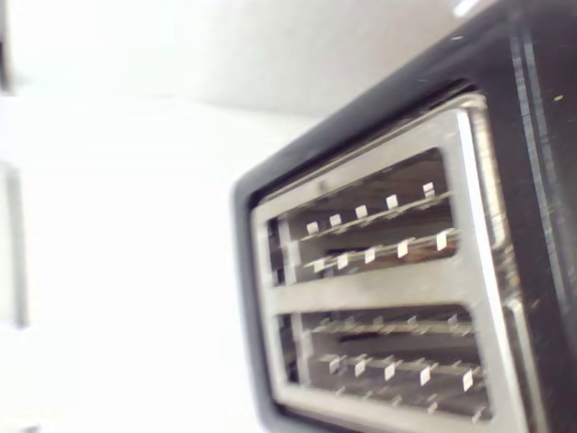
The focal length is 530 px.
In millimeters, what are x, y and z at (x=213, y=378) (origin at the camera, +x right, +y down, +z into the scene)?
(-62, 133, 438)

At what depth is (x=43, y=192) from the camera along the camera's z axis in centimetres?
43.8

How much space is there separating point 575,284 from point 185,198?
0.368 m

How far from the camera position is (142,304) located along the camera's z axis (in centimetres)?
43.6

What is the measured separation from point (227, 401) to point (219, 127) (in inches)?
10.13

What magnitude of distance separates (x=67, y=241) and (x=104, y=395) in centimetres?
12.4

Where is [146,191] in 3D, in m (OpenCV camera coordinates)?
(-0.126, -0.022, 0.474)

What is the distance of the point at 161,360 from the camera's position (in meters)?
0.425

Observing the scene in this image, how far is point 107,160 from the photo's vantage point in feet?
1.541

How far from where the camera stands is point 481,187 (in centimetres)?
20.8

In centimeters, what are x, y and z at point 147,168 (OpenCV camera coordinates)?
(-12.7, -4.3, 48.2)

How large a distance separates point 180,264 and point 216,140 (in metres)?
0.133

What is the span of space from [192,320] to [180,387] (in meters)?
0.054

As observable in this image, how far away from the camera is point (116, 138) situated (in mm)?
480

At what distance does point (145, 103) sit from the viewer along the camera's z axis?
504 mm

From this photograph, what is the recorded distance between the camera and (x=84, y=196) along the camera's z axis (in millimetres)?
450

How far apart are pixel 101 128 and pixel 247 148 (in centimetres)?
13.7

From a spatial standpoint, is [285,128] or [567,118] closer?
[567,118]

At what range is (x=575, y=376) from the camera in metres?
0.175

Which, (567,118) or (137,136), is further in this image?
(137,136)
